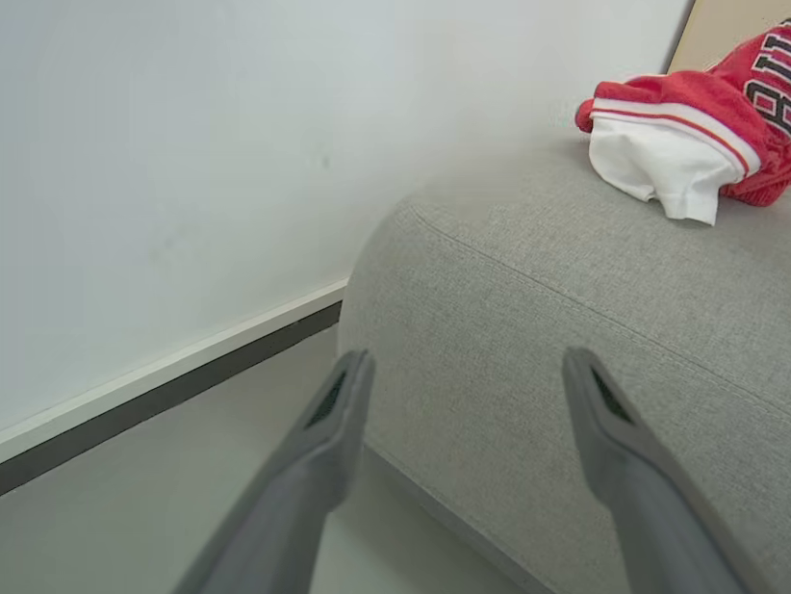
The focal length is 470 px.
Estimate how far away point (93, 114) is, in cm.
36.0
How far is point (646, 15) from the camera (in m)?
1.100
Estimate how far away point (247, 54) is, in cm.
43.5
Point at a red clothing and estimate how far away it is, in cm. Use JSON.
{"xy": [706, 121], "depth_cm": 34.6}
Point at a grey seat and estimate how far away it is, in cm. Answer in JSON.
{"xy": [706, 362], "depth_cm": 27.0}
